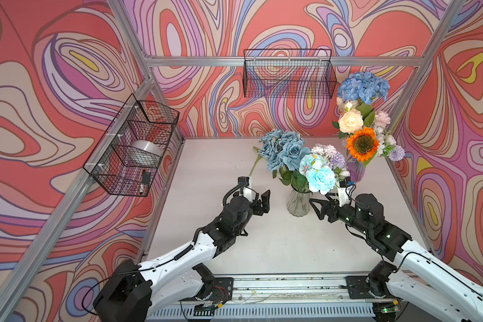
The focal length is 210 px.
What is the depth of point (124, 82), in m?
0.813
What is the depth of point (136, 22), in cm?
81.8
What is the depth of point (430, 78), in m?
0.925
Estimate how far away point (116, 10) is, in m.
0.755
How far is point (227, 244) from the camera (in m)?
0.603
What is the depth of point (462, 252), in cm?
74.4
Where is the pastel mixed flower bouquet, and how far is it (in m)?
(387, 146), 0.792 m
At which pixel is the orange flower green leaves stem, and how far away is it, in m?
(363, 145), 0.680 m
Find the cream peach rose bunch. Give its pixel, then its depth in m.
(354, 116), 0.726 m
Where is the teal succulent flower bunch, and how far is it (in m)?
(282, 150), 0.669 m
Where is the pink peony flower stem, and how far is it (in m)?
(381, 119), 0.858 m
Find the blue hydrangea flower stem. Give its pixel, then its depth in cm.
(366, 86), 75.2 cm
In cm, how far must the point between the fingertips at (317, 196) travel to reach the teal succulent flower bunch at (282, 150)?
23.1
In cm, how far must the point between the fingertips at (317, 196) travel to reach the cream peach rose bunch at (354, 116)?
30.7
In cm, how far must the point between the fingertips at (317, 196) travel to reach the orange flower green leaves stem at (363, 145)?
23.6
